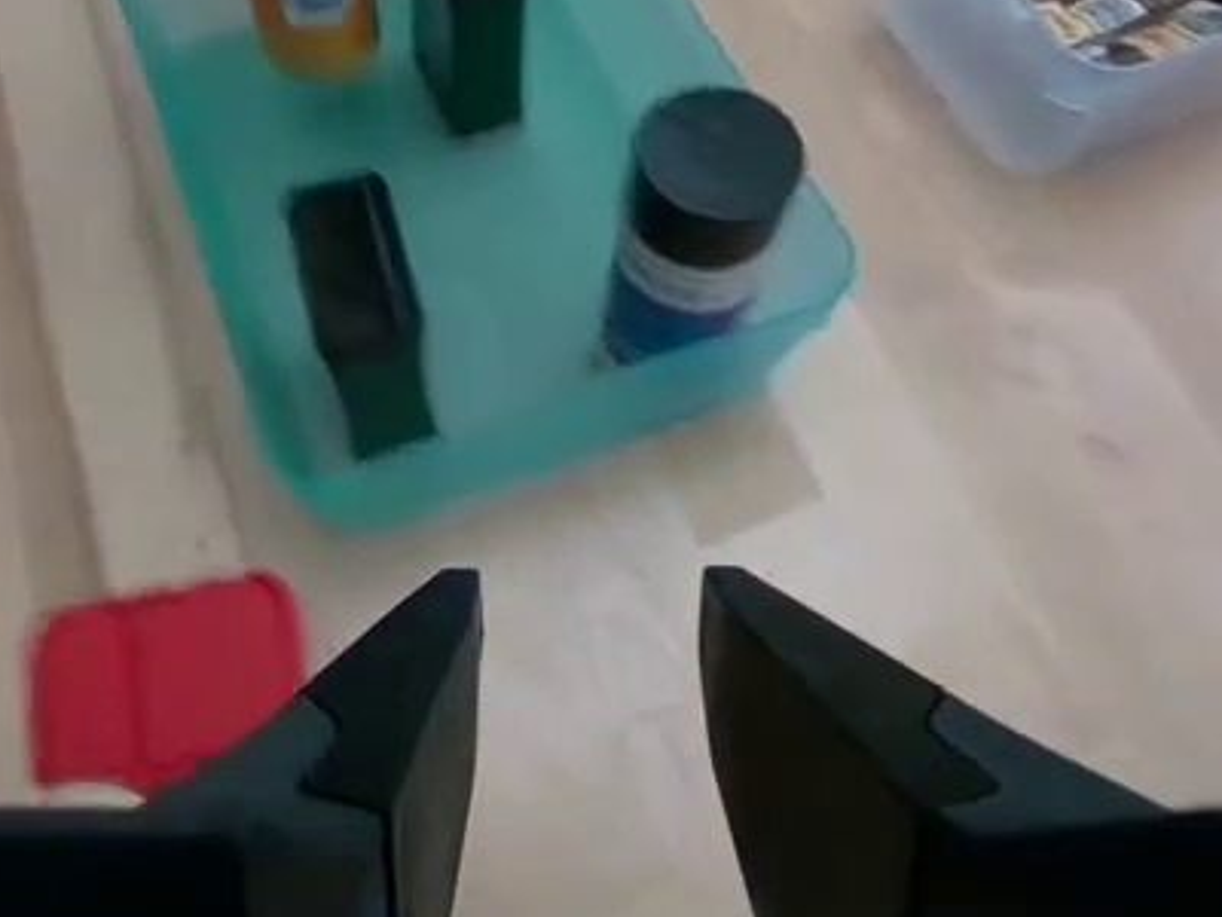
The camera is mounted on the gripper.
Can I get the width of the dark-lidded jar?
39 millimeters
Need the dark-lidded jar's length.
72 millimeters
